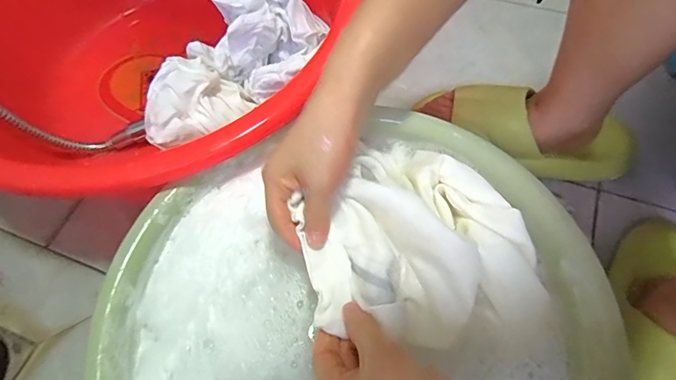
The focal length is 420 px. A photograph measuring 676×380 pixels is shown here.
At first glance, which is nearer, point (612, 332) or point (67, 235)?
point (612, 332)

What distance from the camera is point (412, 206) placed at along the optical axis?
341 mm

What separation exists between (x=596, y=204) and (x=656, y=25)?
0.252 meters

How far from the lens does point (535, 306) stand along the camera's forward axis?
33.6 cm

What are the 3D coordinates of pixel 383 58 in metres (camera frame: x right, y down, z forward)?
(0.032, -0.091, 0.291)

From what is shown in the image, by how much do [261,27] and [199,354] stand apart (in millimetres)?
332

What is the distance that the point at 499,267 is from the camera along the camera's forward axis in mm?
350

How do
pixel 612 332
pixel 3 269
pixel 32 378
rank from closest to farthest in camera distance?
pixel 612 332 → pixel 32 378 → pixel 3 269

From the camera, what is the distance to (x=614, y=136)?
488mm

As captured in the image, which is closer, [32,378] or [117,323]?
[117,323]

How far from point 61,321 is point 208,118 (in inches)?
10.94

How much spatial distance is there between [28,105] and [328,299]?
0.529m

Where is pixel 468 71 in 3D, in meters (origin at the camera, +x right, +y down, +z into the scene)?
(0.191, -0.174, 0.613)

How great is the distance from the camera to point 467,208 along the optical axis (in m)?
0.361

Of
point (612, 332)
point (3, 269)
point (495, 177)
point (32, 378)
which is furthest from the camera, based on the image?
point (3, 269)

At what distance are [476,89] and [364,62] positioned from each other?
0.268m

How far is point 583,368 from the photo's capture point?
11.85 inches

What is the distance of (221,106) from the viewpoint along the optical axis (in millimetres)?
435

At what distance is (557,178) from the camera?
0.498m

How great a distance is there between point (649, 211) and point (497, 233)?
0.801ft

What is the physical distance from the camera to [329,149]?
0.980ft

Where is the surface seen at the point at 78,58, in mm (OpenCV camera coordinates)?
(-383, -194, 618)

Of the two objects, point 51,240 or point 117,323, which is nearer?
point 117,323
